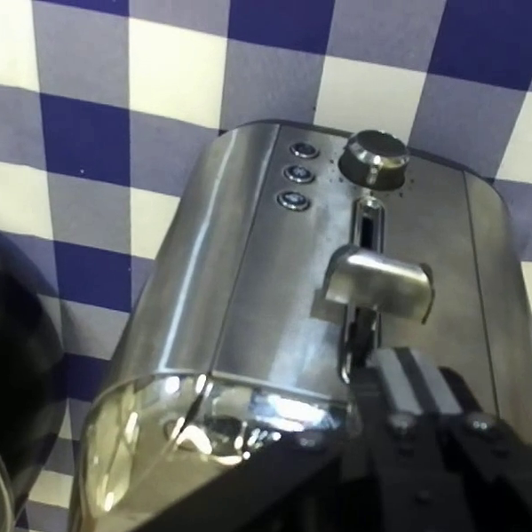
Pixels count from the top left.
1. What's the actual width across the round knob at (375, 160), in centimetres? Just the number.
2.5
